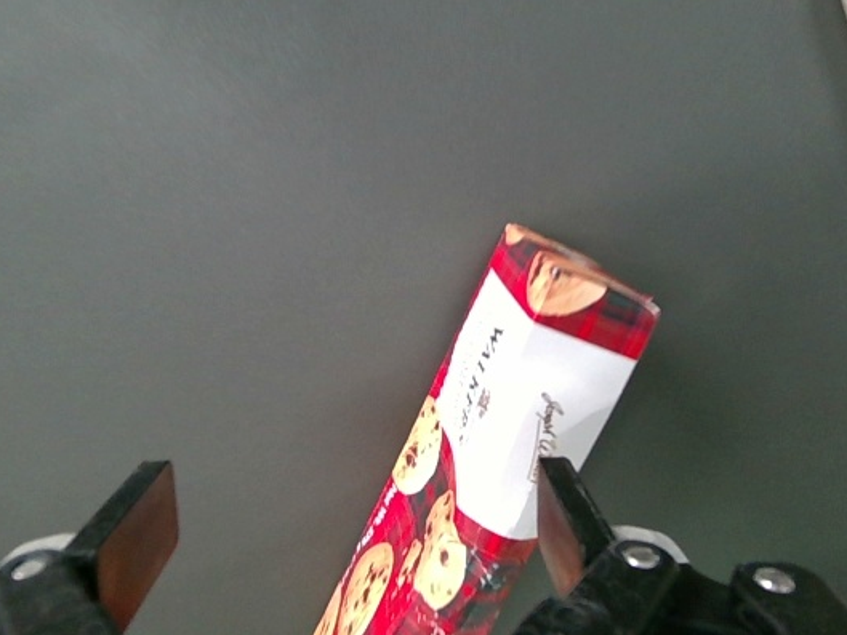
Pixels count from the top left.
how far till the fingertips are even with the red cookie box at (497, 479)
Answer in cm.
4.4 cm

